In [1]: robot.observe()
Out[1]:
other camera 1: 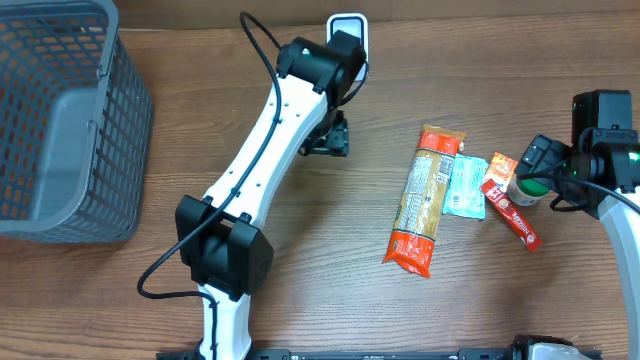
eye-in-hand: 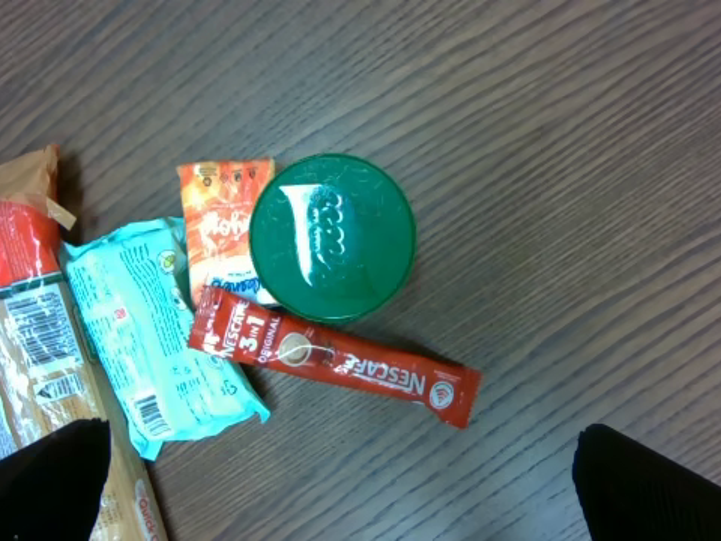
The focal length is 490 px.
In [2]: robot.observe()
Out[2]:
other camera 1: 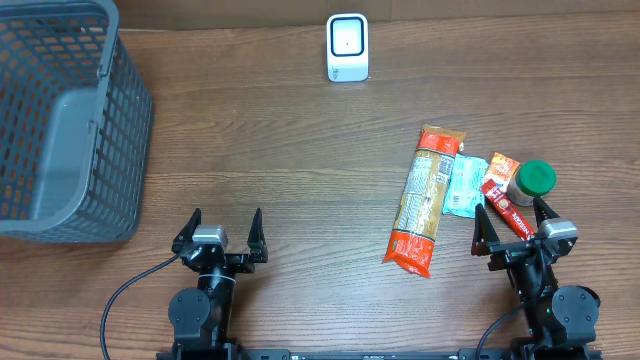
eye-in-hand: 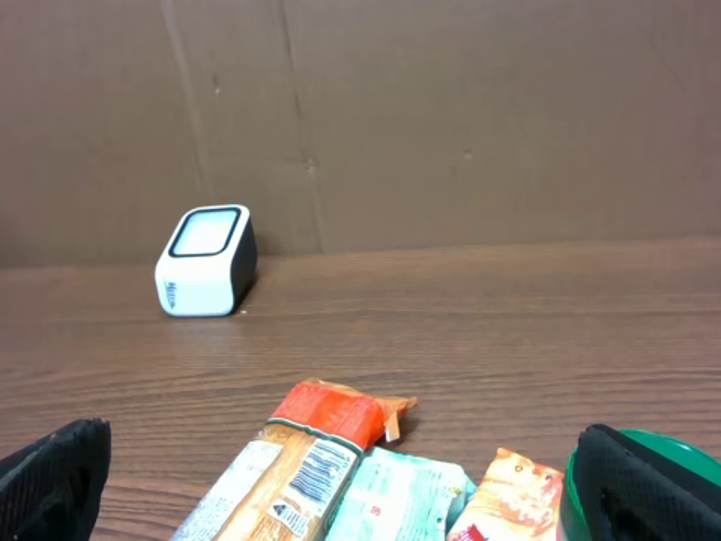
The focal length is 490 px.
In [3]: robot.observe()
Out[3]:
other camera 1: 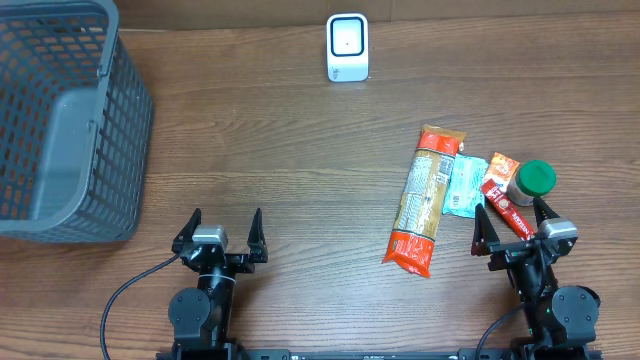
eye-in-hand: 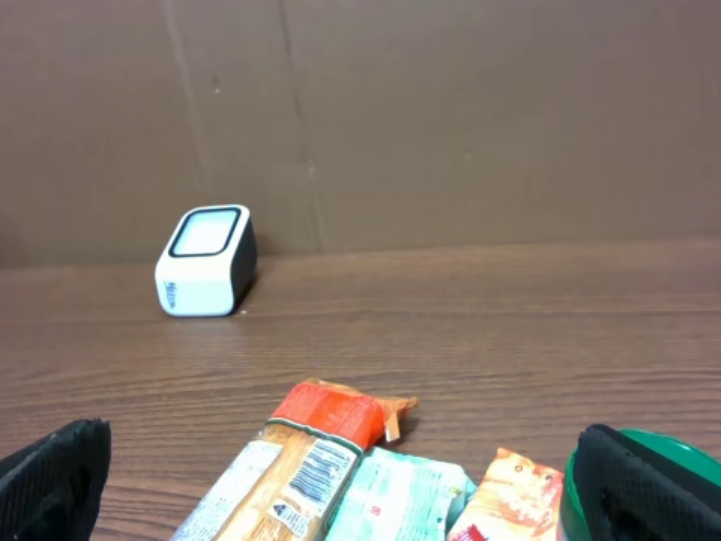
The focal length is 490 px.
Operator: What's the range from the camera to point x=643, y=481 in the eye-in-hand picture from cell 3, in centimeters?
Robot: 7.5 centimetres
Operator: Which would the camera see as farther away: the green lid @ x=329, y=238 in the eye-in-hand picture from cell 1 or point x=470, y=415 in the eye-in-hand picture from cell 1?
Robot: point x=470, y=415 in the eye-in-hand picture from cell 1
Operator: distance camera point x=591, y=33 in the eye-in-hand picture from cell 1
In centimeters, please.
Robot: 26.3 centimetres
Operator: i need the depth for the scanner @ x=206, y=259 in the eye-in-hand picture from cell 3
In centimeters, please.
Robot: 52.4 centimetres
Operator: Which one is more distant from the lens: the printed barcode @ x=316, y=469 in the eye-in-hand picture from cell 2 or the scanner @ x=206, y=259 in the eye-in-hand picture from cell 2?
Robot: the scanner
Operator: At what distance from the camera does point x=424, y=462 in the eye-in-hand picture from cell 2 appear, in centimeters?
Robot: 29.1 centimetres
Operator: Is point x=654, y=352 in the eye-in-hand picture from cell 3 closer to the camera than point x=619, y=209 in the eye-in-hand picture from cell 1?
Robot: no
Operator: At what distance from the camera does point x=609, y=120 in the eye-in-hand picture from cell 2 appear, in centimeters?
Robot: 53.1 centimetres
